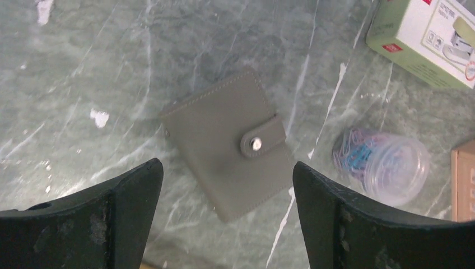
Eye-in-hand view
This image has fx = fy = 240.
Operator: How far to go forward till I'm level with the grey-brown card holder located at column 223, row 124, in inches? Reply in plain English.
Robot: Still 1.5 in.
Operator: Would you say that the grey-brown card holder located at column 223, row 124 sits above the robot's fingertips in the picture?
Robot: Yes.
